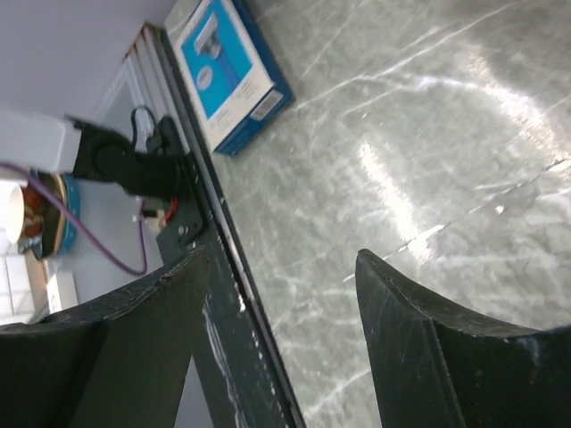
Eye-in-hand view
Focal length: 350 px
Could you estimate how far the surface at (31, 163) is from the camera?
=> 357 mm.
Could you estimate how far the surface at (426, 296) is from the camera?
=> 91 mm.
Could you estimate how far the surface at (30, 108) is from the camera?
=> 648 mm.
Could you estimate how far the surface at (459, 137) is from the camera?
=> 276 mm.
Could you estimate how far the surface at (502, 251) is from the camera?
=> 253 mm.
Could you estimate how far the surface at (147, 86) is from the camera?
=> 583 mm.
